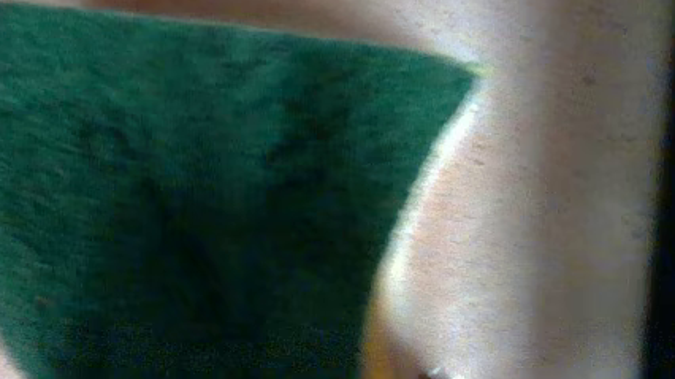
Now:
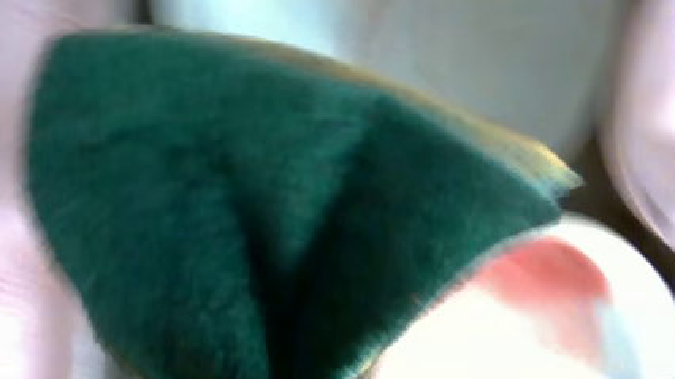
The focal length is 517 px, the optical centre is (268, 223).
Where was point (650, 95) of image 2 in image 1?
out of view
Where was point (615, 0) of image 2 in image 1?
out of view
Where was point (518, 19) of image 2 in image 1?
out of view
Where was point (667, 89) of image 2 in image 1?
out of view
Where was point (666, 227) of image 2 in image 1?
out of view
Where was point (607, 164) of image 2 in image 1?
out of view
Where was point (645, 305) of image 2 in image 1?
out of view
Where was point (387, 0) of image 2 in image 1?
out of view
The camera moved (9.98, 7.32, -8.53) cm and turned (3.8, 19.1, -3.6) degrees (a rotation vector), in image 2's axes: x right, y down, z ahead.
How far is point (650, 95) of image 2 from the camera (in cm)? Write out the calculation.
Match in image 1: out of view, so can't triangulate
Estimated depth ≈ 25.2 cm
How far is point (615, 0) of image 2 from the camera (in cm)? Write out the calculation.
Match in image 1: out of view, so can't triangulate
Estimated depth ≈ 25.3 cm
